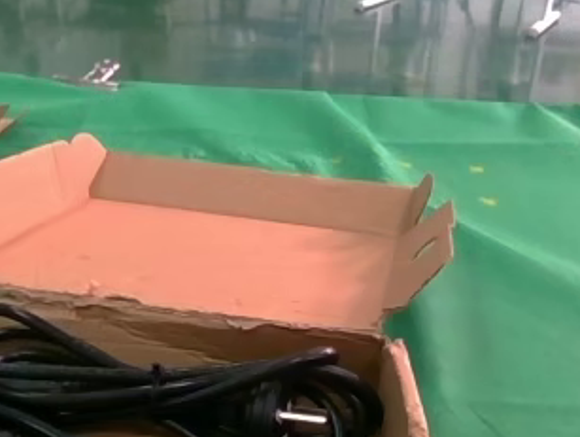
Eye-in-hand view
**Which of these is closer to the viewer: the point at (403, 229) or the point at (454, 8)? Tell me briefly.**
The point at (403, 229), I think.

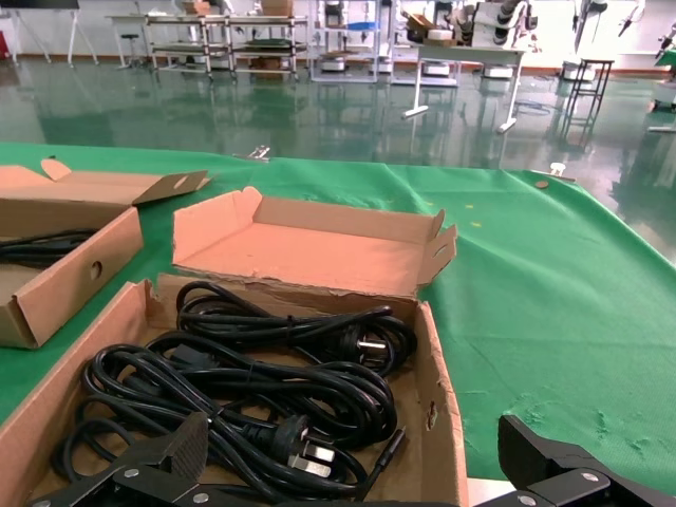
**Which of these is closer to the viewer: the point at (50, 67) or the point at (485, 409)? Tell me briefly.**
The point at (485, 409), I think.

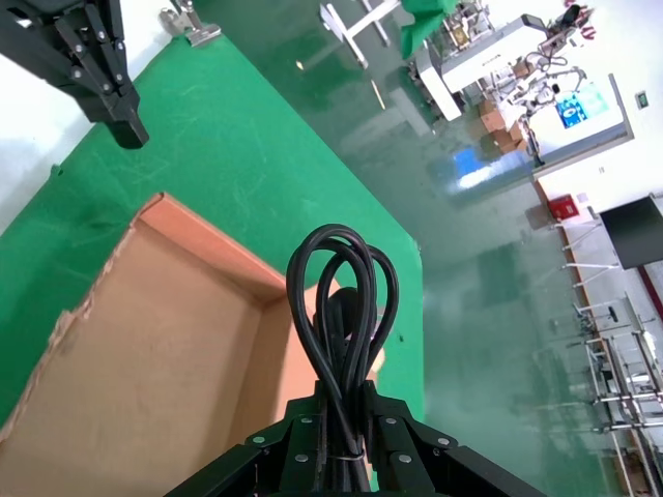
**Which of these is closer to the viewer: the point at (500, 282) or the point at (2, 270)? Tell me briefly.**
The point at (2, 270), I think.

